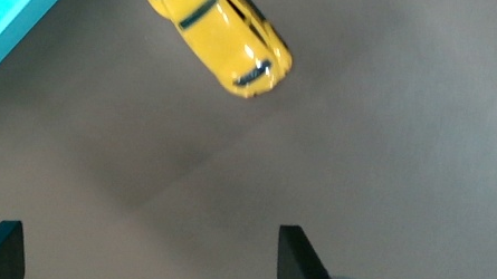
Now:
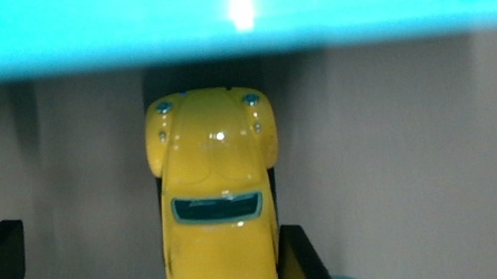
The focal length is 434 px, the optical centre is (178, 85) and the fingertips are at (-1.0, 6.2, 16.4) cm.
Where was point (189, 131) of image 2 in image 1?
out of view
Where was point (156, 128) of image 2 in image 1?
out of view
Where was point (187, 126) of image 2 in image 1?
out of view
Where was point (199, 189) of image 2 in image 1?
[186, 9]
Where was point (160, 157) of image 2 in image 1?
[161, 7]
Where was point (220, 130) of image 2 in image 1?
out of view
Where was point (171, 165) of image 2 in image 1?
[168, 7]
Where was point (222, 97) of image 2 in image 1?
out of view
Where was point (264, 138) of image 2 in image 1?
out of view
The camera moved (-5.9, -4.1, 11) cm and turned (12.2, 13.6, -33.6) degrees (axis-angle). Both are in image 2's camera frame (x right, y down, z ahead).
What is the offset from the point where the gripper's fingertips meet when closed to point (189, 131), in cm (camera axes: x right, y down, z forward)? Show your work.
Match in image 1: out of view, so can't triangulate
Estimated depth ≈ 15.4 cm
Right of the camera = (x - centre x) × depth / focal length = (189 - 178) × 15.4 / 434 = 0.4 cm
Down from the camera = (y - centre y) × depth / focal length = (131 - 85) × 15.4 / 434 = 1.6 cm
From the fingertips = (right, down, depth) - fingertips = (0.4, 1.6, 15.4) - (-1.0, 6.2, 16.4) = (1.4, -4.6, -1.0) cm
Between the fingers? no
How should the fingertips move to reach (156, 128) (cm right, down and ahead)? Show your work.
Match in image 1: out of view, so can't triangulate
Estimated depth ≈ 16.1 cm
Right of the camera = (x - centre x) × depth / focal length = (156 - 178) × 16.1 / 434 = -0.8 cm
Down from the camera = (y - centre y) × depth / focal length = (128 - 85) × 16.1 / 434 = 1.6 cm
From the fingertips = (right, down, depth) - fingertips = (-0.8, 1.6, 16.1) - (-1.0, 6.2, 16.4) = (0.2, -4.6, -0.3) cm
Between the fingers? no
